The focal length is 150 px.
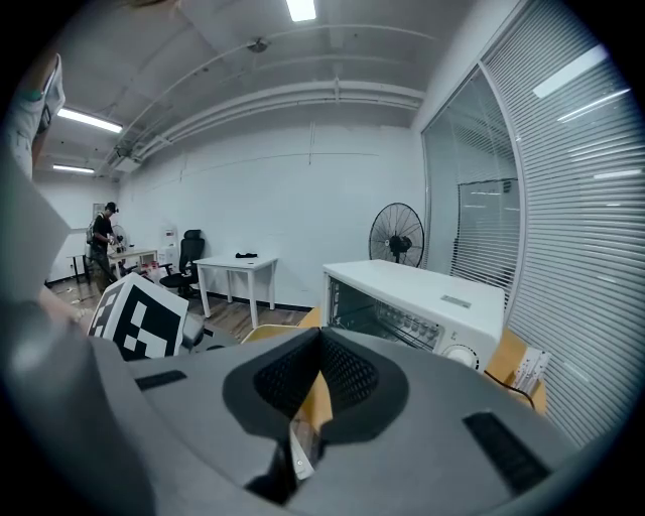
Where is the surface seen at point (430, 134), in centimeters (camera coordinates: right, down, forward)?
(112.7, -126.0, 116.0)

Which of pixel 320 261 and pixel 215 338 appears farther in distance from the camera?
pixel 320 261

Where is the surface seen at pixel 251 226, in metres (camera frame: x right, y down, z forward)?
(-0.990, -0.380, 1.957)

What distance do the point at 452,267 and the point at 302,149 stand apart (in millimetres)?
2123

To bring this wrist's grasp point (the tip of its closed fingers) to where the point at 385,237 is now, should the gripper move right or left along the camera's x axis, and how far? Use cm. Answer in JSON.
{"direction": "right", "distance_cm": 64.5}

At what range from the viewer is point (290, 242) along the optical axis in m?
1.931

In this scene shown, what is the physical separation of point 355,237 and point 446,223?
0.998 m

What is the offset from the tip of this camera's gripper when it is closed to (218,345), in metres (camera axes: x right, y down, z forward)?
(-0.115, 0.053, 0.034)

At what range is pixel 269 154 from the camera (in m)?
1.807

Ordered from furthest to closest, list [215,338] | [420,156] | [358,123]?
[358,123], [420,156], [215,338]

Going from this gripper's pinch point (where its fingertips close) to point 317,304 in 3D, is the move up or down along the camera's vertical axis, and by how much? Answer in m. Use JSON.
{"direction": "down", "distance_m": 0.635}

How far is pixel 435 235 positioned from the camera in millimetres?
1316

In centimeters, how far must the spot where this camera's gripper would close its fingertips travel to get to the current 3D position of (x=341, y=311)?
40.6

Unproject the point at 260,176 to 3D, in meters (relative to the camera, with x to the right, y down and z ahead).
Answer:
(-0.860, -1.049, 1.860)

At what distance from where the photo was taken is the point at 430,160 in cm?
126.9

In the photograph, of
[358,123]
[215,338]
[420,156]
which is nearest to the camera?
[215,338]

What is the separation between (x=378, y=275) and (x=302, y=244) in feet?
5.310

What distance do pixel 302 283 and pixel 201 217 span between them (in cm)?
195.6

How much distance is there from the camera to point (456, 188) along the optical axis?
963 mm

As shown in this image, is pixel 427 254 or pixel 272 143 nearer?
pixel 427 254

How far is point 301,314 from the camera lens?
1946 mm

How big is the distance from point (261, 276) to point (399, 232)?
5.895 ft

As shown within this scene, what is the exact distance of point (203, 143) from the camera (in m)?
1.870

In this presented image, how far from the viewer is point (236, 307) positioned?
6.272 ft

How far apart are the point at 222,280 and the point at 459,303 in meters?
2.573

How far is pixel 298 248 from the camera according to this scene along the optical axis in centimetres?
193.0
